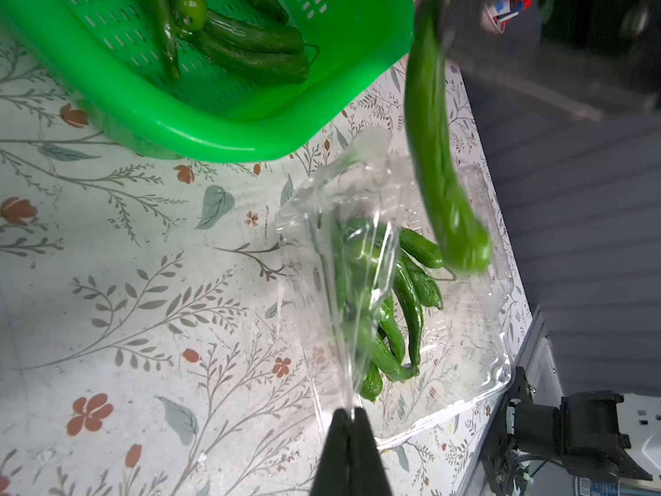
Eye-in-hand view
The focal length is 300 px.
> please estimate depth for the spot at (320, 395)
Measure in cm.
23.1cm
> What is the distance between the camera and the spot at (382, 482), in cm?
6.4cm
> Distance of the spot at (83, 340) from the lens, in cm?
15.1cm
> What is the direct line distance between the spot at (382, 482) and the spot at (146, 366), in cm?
15.0cm
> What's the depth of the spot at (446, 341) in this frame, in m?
0.367m
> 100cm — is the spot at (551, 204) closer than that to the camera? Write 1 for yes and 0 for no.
1
